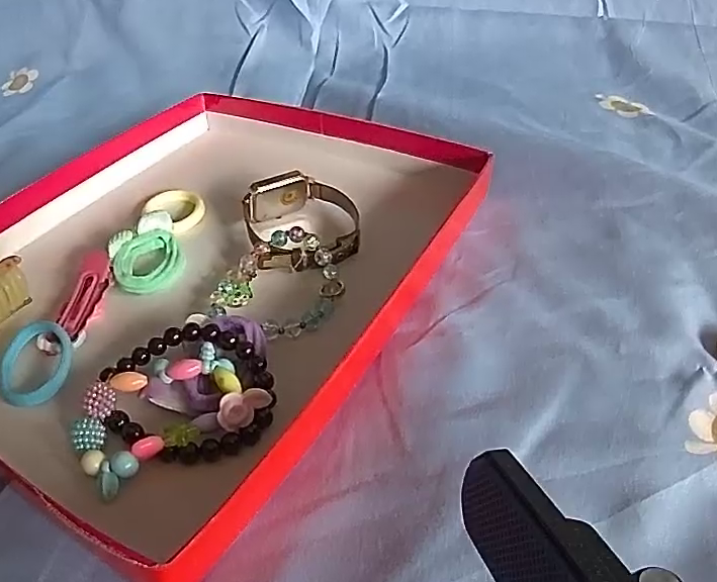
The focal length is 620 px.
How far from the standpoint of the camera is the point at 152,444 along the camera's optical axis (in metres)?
0.196

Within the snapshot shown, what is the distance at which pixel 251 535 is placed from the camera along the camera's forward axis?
0.182 meters

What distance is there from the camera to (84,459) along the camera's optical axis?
0.195m

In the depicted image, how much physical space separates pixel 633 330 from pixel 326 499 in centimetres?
15.6

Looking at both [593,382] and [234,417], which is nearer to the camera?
[234,417]

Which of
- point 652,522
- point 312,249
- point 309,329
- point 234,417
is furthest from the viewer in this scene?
point 312,249

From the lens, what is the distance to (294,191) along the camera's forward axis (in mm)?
328

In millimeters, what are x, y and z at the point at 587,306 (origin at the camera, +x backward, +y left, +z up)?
(-274, -107, -8)

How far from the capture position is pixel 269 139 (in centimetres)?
40.6

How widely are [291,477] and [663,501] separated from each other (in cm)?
12.8

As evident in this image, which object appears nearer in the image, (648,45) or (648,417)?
(648,417)

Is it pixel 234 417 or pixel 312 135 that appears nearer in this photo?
pixel 234 417

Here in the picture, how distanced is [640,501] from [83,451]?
0.192 m

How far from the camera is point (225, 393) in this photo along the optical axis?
217 mm

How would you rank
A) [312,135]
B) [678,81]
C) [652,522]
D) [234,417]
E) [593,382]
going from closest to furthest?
[652,522] < [234,417] < [593,382] < [312,135] < [678,81]

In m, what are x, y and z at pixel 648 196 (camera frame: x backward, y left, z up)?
(-0.325, -0.168, 0.050)

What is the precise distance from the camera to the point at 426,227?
0.328 m

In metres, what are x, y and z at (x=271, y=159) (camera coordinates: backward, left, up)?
(-0.387, 0.054, 0.084)

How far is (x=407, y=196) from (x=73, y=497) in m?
0.242

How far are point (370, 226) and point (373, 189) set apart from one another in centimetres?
3.9

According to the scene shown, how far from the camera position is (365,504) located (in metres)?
0.190

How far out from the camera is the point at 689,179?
0.330m

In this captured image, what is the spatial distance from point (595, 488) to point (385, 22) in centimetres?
45.4
